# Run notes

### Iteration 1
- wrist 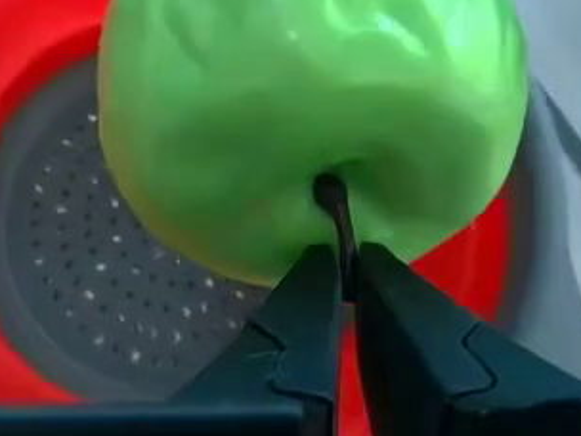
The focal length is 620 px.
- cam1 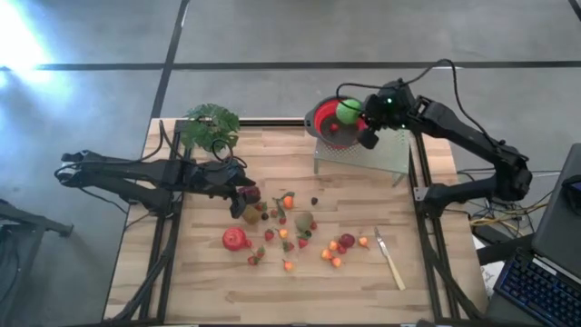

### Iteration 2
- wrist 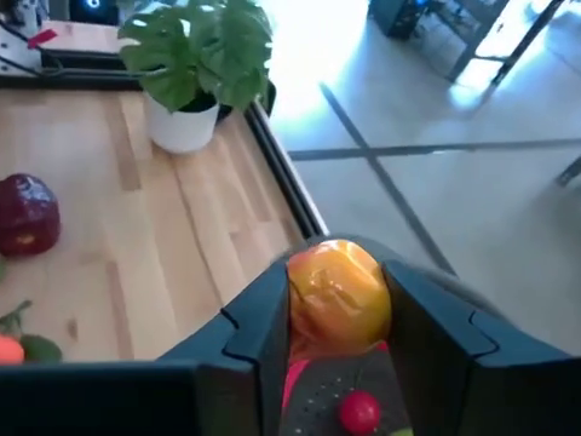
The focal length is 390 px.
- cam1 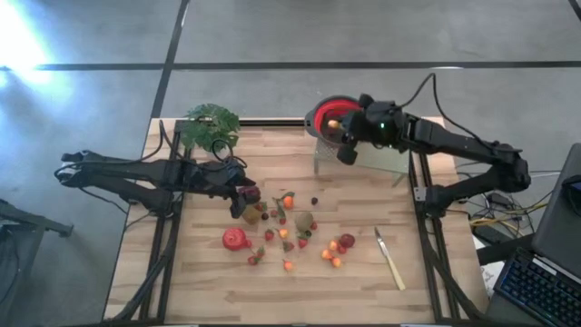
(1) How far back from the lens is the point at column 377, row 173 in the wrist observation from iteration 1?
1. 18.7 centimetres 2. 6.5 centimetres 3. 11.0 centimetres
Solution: 3.
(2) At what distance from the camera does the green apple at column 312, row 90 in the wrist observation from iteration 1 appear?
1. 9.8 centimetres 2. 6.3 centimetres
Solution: 1.
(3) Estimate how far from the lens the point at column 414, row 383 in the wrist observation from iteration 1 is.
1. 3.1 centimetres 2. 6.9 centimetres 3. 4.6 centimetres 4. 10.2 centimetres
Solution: 2.
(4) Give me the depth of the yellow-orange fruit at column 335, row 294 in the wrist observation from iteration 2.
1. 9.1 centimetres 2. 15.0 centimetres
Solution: 1.
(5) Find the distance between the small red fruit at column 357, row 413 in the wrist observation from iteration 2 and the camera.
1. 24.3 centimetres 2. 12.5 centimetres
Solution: 1.
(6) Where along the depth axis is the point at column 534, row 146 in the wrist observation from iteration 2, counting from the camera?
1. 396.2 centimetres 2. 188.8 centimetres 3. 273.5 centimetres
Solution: 3.
